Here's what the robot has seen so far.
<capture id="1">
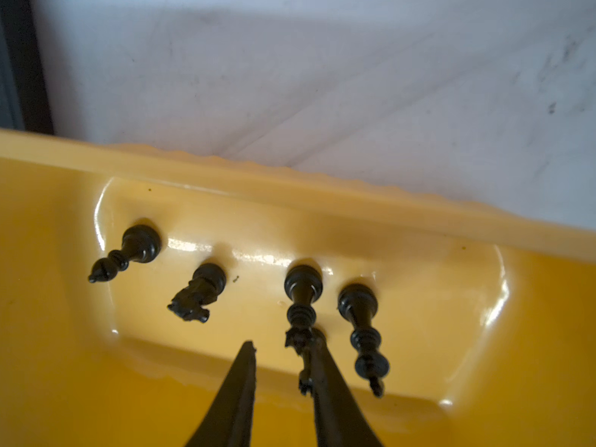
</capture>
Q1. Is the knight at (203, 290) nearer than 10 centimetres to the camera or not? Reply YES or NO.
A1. NO

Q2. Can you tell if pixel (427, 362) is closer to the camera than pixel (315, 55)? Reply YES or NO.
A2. NO

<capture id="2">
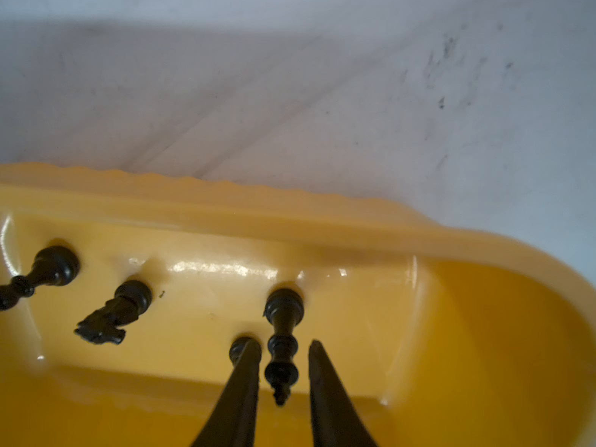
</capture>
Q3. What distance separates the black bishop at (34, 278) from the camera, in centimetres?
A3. 10.9

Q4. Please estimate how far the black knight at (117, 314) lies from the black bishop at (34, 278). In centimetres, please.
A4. 4.0

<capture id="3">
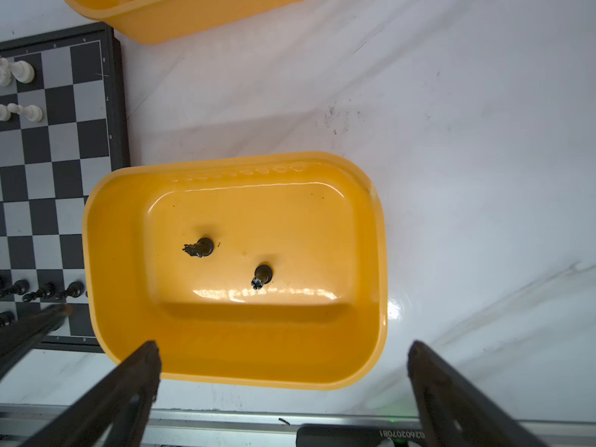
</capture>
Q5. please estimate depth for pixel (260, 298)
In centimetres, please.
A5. 25.8

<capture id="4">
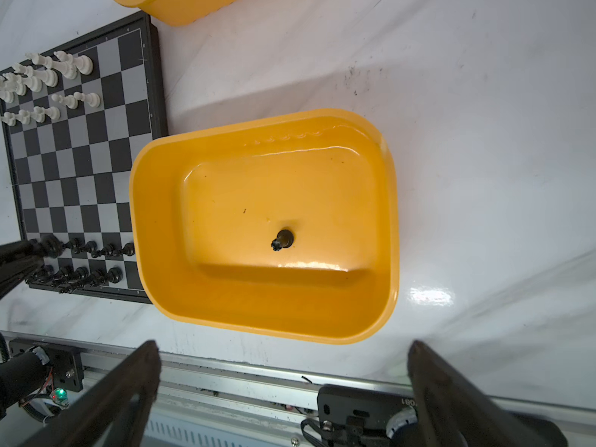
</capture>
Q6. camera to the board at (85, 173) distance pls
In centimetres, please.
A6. 31.6

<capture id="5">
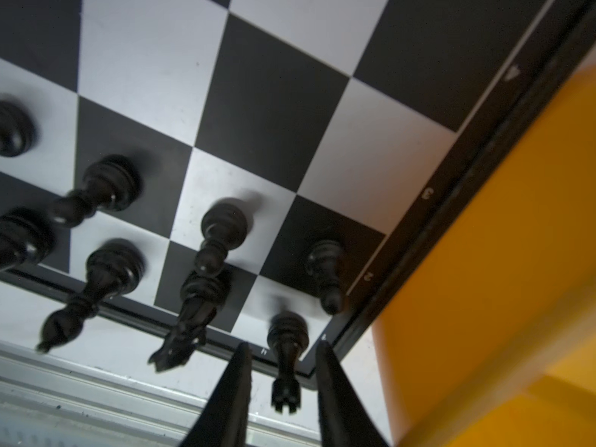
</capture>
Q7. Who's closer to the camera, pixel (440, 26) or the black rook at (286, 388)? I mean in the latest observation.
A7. pixel (440, 26)

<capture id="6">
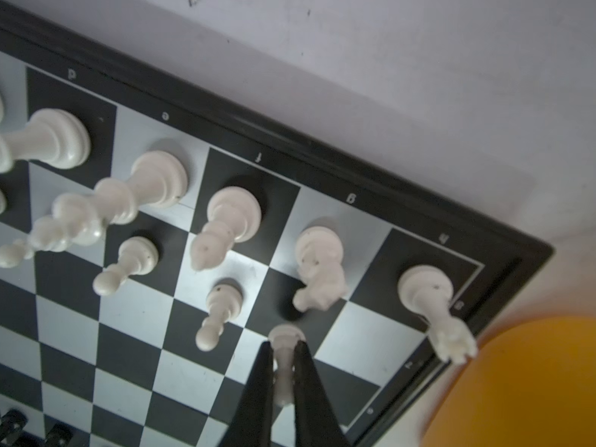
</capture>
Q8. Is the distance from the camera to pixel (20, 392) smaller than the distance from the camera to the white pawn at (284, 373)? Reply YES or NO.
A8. NO

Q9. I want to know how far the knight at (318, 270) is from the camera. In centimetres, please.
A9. 7.9

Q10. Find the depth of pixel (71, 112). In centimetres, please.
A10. 8.7

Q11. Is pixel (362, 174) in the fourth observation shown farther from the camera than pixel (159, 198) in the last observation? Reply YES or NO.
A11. YES

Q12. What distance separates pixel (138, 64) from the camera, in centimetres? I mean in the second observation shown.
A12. 9.6

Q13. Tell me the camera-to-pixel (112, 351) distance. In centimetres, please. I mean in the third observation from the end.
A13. 38.4

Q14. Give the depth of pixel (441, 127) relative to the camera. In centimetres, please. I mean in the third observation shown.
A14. 22.6

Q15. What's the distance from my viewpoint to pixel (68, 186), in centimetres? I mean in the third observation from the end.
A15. 33.0

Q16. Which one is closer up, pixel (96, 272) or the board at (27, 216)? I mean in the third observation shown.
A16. pixel (96, 272)

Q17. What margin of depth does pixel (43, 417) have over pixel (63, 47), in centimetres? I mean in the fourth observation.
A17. 17.0

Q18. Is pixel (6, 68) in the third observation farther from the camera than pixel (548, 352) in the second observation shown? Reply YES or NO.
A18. YES

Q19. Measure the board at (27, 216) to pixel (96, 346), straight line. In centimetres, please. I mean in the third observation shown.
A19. 15.5

